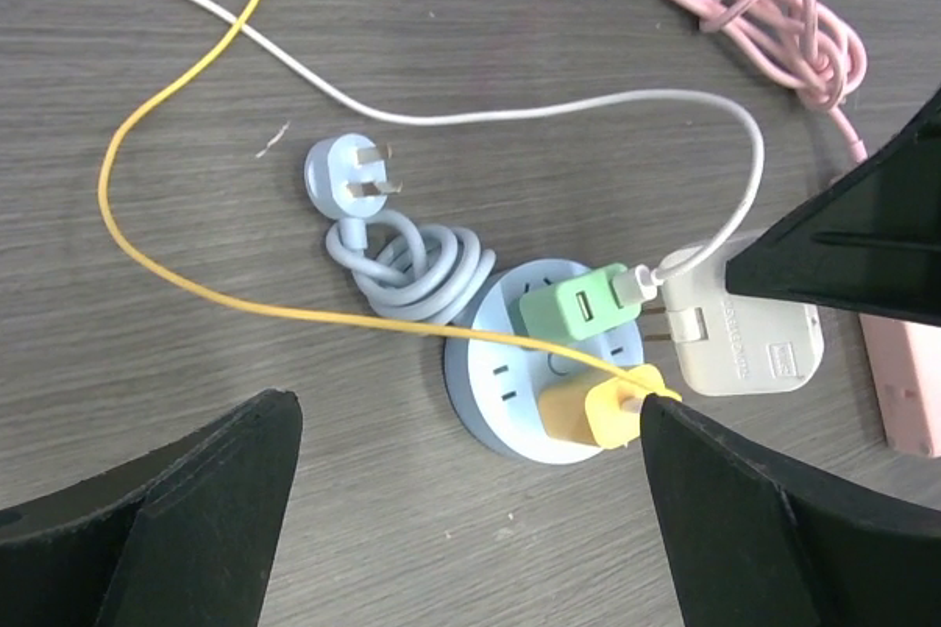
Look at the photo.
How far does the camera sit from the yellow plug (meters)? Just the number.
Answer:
0.254
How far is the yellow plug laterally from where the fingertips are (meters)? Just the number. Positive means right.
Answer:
0.049
